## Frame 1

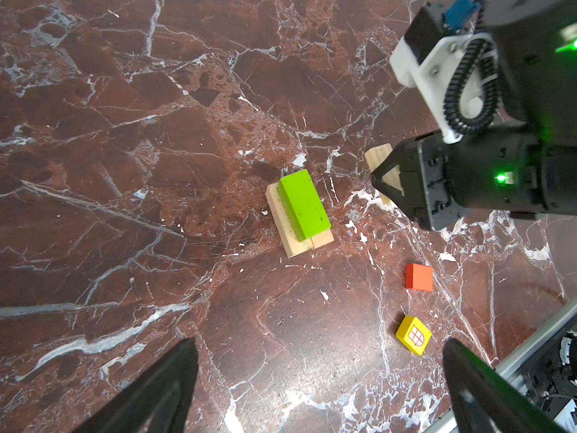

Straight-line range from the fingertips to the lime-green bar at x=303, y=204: 0.156m.
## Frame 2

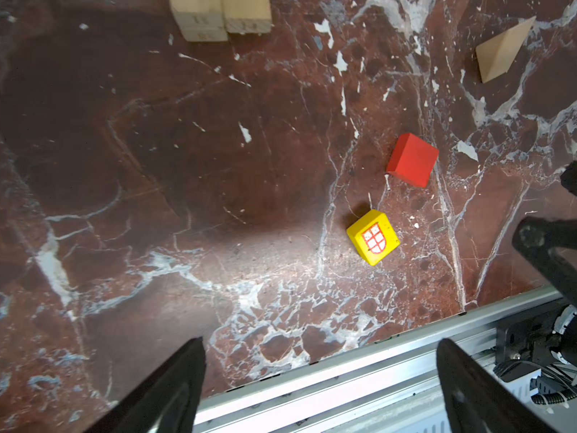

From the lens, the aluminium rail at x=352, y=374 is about 0.225m away.
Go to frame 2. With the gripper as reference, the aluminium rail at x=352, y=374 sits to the right.
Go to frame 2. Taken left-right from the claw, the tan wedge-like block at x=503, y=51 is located 0.146m to the right.
